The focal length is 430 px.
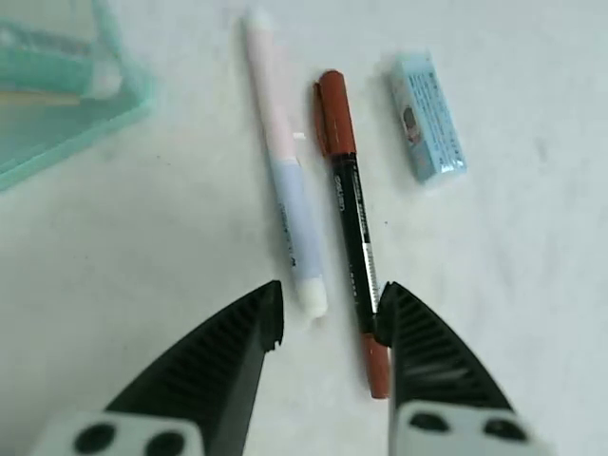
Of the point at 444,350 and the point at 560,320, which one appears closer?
the point at 444,350

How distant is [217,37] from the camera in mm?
205

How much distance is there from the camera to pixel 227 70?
0.202 metres

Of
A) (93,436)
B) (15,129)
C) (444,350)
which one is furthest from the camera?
(15,129)

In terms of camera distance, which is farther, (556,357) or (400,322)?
(556,357)

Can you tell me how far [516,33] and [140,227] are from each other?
0.713 ft

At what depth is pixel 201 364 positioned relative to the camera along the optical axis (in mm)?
94

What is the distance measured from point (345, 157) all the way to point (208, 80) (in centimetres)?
7.3

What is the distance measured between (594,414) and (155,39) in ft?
0.870

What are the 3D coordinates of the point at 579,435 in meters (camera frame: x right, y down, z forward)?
(0.120, 0.093, 0.192)

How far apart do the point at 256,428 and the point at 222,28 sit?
18.2 cm

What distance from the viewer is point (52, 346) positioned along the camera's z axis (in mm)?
166

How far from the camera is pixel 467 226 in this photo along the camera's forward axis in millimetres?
206

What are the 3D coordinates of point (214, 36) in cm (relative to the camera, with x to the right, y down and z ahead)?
(-4.7, -9.1, 20.4)

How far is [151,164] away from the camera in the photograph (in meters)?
0.186

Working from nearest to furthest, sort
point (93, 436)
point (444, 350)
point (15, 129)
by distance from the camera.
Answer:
point (93, 436)
point (444, 350)
point (15, 129)

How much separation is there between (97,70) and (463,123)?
0.568 feet

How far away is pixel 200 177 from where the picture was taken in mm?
189

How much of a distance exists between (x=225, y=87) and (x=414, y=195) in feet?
0.335

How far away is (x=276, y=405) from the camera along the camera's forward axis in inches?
7.06

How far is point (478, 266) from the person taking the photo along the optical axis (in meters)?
0.203

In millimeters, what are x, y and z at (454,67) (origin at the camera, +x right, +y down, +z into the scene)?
(73, -83, 223)

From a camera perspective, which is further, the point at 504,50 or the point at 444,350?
the point at 504,50
